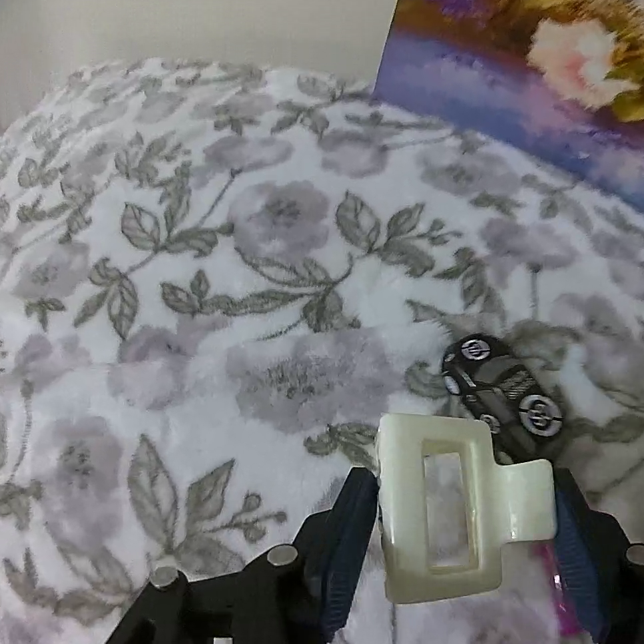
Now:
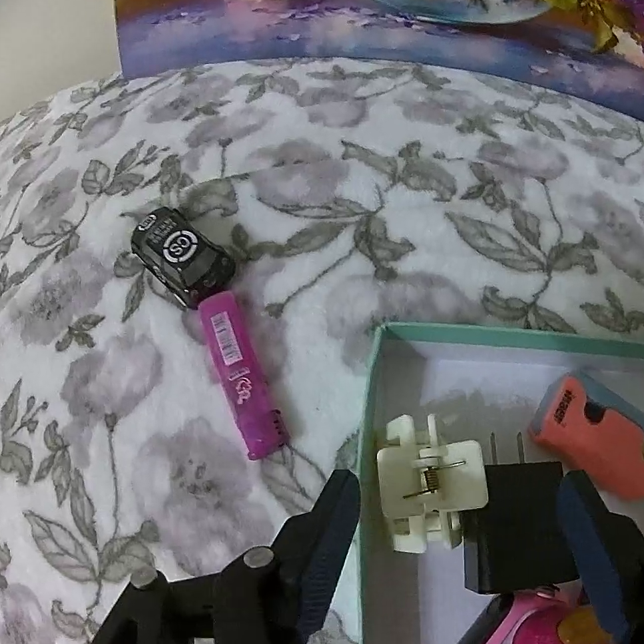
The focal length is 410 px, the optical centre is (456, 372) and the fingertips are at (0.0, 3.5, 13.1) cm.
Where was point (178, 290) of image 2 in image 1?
[515, 453]
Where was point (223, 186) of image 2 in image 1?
[555, 339]
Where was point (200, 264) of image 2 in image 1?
[557, 442]
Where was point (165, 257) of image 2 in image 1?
[522, 421]
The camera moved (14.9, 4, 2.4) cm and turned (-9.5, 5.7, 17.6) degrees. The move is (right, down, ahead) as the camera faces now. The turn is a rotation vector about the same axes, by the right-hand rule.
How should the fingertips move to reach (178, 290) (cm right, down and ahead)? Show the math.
In image 1: (515, 453)
Lens distortion: too large to triangulate
Estimated depth ≈ 15.9 cm
Right of the camera ≈ -13.2 cm
Down from the camera ≈ -3.9 cm
From the fingertips = (right, down, depth) - fingertips = (-13.2, -3.9, 15.9) - (0.0, 3.5, 13.1) = (-13.2, -7.4, 2.8) cm
Would closing now pinch that exact spot? no
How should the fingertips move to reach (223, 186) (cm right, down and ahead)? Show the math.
In image 1: (555, 339)
Lens distortion: too large to triangulate
Estimated depth ≈ 18.6 cm
Right of the camera ≈ -13.1 cm
Down from the camera ≈ -10.5 cm
From the fingertips = (right, down, depth) - fingertips = (-13.1, -10.5, 18.6) - (0.0, 3.5, 13.1) = (-13.1, -14.0, 5.5) cm
Would closing now pinch that exact spot? no
